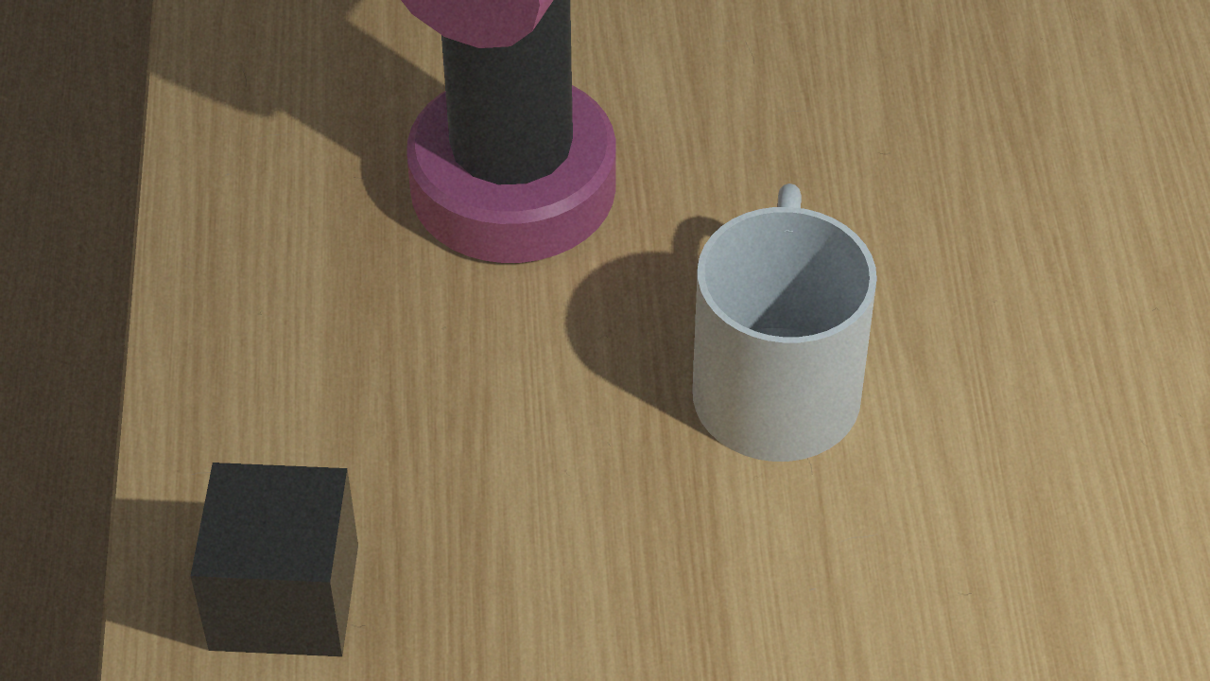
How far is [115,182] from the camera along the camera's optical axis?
86.06 inches

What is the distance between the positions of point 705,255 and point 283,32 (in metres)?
0.313

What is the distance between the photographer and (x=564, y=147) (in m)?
1.113

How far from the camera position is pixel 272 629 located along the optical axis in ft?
3.213

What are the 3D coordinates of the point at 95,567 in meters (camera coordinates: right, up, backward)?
(-0.404, -0.180, -1.924)

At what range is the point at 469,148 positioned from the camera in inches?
43.34

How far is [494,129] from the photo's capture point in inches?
42.60

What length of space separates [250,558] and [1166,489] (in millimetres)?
392

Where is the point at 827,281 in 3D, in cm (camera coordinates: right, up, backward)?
(9.7, 2.6, -106.0)

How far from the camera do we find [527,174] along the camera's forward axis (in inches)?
43.57

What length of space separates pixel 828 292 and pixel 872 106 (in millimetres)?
160

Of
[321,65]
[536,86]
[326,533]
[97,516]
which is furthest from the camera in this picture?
[97,516]

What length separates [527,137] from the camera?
1.088 meters

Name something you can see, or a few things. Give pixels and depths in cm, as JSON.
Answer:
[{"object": "cube", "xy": [275, 559], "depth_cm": 95.7}]

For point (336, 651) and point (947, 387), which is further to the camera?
point (947, 387)

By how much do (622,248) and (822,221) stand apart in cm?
13.0

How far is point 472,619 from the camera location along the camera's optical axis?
1.004m

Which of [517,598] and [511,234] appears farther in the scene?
[511,234]
